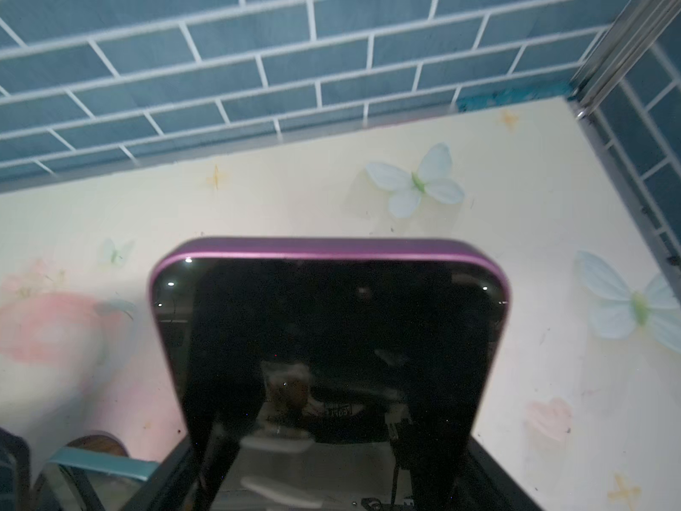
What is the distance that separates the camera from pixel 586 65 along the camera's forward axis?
40.6 cm

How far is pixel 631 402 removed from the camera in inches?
10.59

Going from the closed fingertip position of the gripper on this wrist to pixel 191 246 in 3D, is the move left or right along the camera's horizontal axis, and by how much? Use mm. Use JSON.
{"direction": "left", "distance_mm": 21}

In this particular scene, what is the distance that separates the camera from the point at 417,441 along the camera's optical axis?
6.8cm

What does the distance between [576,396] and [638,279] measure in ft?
0.445

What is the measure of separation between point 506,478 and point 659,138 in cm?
48.8

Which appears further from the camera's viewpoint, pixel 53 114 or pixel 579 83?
pixel 579 83

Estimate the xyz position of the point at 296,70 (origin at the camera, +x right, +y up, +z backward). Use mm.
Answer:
(-52, 201, -341)

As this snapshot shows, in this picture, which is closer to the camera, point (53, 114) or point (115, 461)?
point (115, 461)

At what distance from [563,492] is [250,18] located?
488mm

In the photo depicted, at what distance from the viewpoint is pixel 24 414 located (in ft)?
0.879

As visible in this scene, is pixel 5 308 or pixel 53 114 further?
pixel 53 114

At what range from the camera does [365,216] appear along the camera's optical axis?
1.127ft

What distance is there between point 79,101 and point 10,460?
0.350m

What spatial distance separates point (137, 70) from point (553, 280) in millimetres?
490

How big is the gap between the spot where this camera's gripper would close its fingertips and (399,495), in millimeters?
32

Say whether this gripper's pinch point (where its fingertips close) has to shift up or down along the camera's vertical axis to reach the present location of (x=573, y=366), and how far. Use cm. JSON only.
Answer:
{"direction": "down", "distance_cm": 4.4}

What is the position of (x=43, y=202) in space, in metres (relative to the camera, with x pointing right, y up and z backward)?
(-0.399, 0.066, -0.362)

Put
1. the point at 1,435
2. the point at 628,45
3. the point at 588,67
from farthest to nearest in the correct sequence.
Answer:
the point at 588,67, the point at 628,45, the point at 1,435

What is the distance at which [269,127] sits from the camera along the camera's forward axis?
1.330ft

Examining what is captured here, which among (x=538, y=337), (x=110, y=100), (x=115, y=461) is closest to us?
(x=115, y=461)

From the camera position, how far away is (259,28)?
295 millimetres

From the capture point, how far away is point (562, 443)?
0.257m

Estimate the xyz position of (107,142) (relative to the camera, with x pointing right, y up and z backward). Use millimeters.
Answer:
(-321, 145, -379)

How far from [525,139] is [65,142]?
1.960 feet

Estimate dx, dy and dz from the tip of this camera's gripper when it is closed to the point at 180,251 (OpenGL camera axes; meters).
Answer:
(-0.023, 0.055, 0.039)

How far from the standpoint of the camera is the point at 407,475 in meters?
0.067
